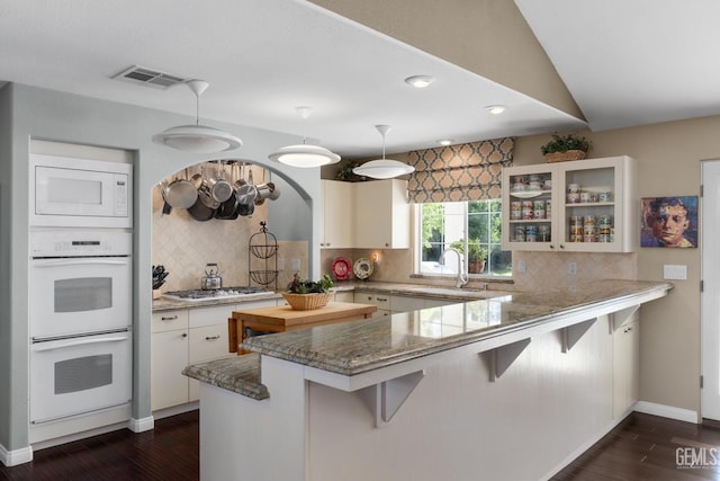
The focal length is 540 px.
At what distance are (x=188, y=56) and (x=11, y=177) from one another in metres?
1.45

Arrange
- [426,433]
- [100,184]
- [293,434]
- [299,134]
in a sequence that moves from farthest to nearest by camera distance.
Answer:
[299,134], [100,184], [426,433], [293,434]

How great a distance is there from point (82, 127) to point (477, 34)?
2.59 m

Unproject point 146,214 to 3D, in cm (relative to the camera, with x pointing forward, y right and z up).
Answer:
(389, -154, 19)

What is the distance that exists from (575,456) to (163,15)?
333cm

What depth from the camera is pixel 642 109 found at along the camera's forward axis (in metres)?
4.02

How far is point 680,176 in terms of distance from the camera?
4152 mm

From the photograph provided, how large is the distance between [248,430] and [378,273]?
4298 mm

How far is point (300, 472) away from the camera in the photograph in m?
1.72

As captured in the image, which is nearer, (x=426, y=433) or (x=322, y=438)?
(x=322, y=438)

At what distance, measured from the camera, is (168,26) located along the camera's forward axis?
2.41 metres

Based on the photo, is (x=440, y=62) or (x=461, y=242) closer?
(x=440, y=62)

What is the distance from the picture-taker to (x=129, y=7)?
2.21 metres

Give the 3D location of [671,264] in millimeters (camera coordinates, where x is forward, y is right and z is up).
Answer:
(4199, 2429, -184)

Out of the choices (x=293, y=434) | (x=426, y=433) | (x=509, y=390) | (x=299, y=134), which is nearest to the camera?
(x=293, y=434)

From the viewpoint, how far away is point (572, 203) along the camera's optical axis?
14.2 ft

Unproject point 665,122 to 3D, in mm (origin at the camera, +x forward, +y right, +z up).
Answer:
(4215, 2394, 926)

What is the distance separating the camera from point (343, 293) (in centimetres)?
562

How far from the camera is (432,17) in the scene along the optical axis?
2760 millimetres

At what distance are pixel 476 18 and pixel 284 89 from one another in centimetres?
123

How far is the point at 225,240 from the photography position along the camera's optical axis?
213 inches

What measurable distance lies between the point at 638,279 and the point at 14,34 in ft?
14.6

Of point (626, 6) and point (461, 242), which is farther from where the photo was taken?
point (461, 242)
